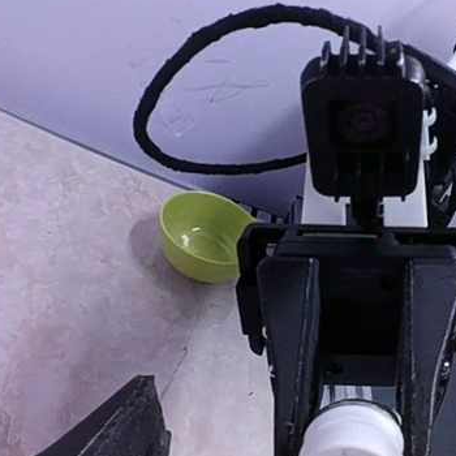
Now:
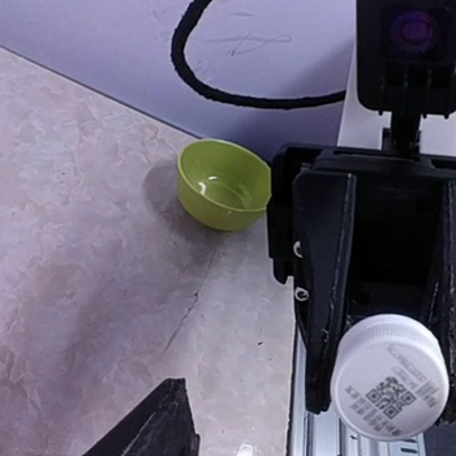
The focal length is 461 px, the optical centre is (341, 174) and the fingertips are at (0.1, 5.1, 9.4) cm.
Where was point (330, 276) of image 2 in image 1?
[293, 368]
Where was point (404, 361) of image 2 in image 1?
out of view
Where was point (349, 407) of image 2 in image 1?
out of view
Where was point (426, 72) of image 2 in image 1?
[378, 159]
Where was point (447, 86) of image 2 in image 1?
[401, 171]
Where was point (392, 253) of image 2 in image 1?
[360, 330]
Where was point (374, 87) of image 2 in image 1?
[327, 177]
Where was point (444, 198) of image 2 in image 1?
[406, 279]
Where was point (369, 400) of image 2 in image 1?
out of view
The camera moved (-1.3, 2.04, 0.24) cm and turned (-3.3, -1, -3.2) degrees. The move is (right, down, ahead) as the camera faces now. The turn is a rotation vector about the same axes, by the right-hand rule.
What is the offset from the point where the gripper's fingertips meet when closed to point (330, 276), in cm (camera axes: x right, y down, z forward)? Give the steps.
In image 1: (293, 368)
Lens distortion: too large to triangulate
Depth by eye ≈ 13.2 cm
Right of the camera = (x - centre x) * depth / focal length = (330 - 341) * 13.2 / 461 = -0.3 cm
Down from the camera = (y - centre y) * depth / focal length = (276 - 174) * 13.2 / 461 = 2.9 cm
Offset = (right, down, depth) - fingertips = (-0.3, 2.9, 13.2) - (0.1, 5.1, 9.4) = (-0.4, -2.2, 3.8) cm
Would the fingertips close on that exact spot? no
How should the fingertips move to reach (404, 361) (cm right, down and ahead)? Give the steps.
In image 1: out of view, so can't triangulate
Depth by eye ≈ 9.6 cm
Right of the camera ≈ 1.4 cm
Down from the camera ≈ 4.2 cm
Offset = (right, down, depth) - fingertips = (1.4, 4.2, 9.6) - (0.1, 5.1, 9.4) = (1.3, -0.9, 0.2) cm
Would the fingertips close on that exact spot? maybe
